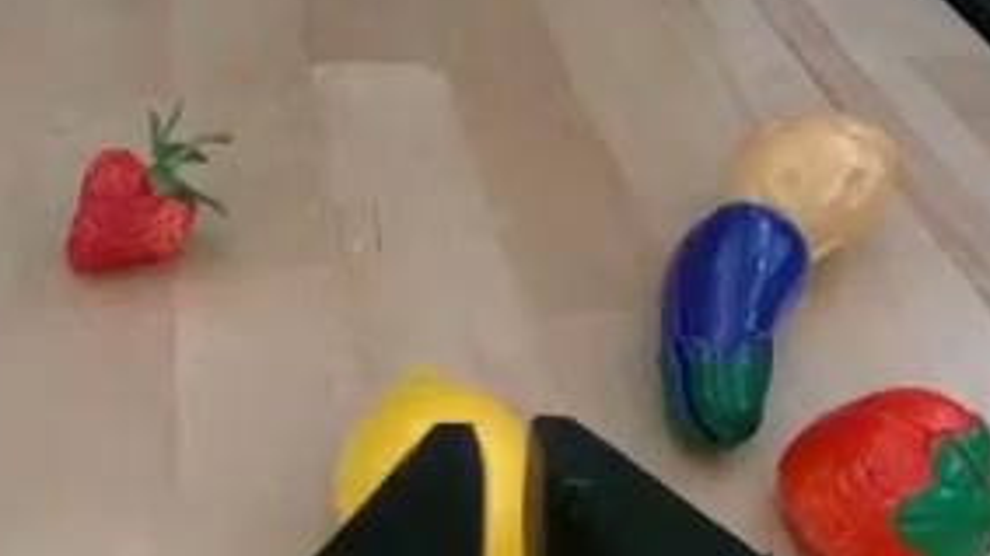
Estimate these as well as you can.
Q1. Which of the lemon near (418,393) or the eggplant would a right-to-left scan of the image pass over second?
A1. the lemon

Q2. Taking horizontal pixel position as a number rising toward the right, does the lemon score lower than the eggplant?
A2. yes

